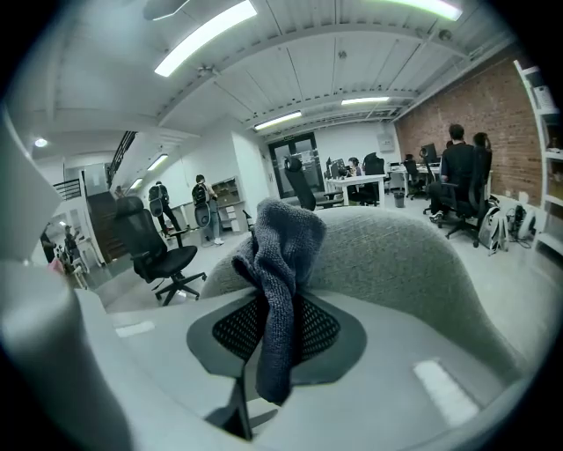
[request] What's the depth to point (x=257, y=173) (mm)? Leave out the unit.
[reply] 3705
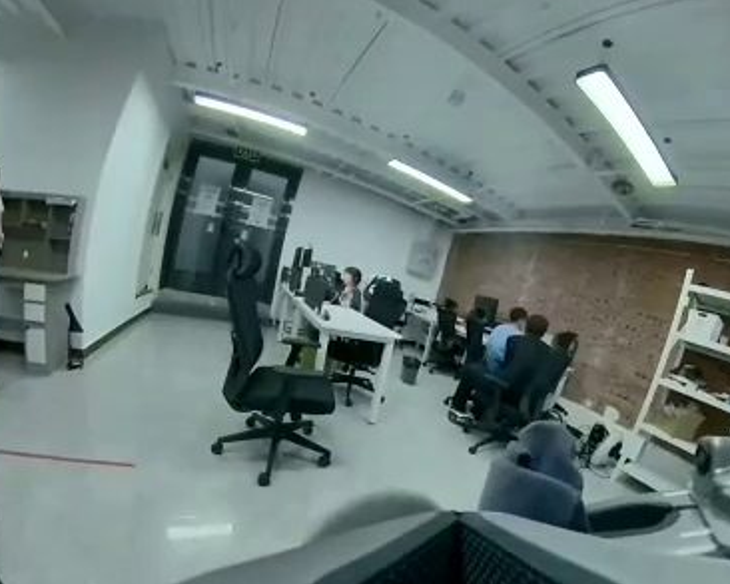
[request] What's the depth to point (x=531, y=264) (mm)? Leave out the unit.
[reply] 3989
